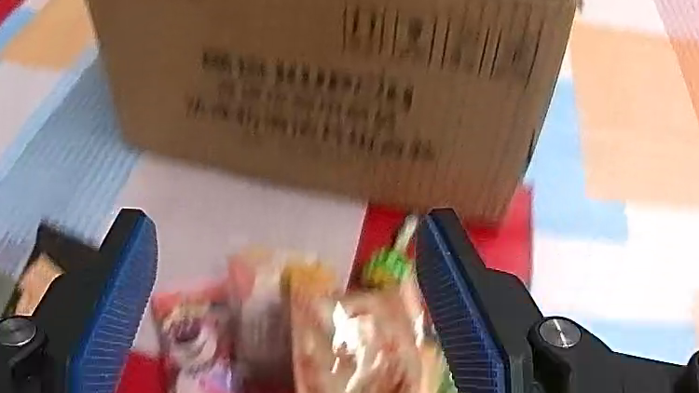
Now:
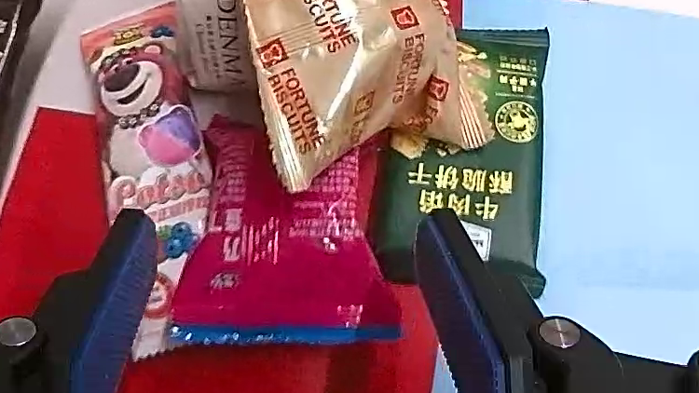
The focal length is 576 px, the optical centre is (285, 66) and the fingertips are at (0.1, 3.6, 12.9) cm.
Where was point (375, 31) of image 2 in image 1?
[369, 359]
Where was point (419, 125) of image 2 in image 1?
out of view
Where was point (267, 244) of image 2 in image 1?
out of view
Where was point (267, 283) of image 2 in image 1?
out of view
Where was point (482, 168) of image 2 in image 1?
out of view
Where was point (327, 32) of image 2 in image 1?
[340, 357]
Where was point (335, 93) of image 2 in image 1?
out of view
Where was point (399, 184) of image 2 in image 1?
out of view
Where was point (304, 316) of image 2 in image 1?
out of view
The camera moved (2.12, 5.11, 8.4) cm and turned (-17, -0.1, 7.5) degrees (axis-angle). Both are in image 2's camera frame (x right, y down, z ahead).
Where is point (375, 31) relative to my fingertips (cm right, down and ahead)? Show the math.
In image 1: (369, 359)
Lens distortion: too large to triangulate
Estimated depth ≈ 13.6 cm
Right of the camera = (x − centre x) × depth ÷ focal length = (375 − 285) × 13.6 ÷ 576 = 2.1 cm
Down from the camera = (y − centre y) × depth ÷ focal length = (31 − 66) × 13.6 ÷ 576 = -0.8 cm
Offset = (right, down, depth) − fingertips = (2.1, -0.8, 13.6) − (0.1, 3.6, 12.9) = (2.0, -4.4, 0.7) cm
Would closing now pinch that exact spot? no
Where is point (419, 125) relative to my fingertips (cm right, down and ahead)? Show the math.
In image 1: out of view, so can't triangulate
Estimated depth ≈ 15.5 cm
Right of the camera = (x − centre x) × depth ÷ focal length = (419 − 285) × 15.5 ÷ 576 = 3.6 cm
Down from the camera = (y − centre y) × depth ÷ focal length = (125 − 66) × 15.5 ÷ 576 = 1.6 cm
Offset = (right, down, depth) − fingertips = (3.6, 1.6, 15.5) − (0.1, 3.6, 12.9) = (3.5, -2.0, 2.6) cm
Would closing now pinch that exact spot? no
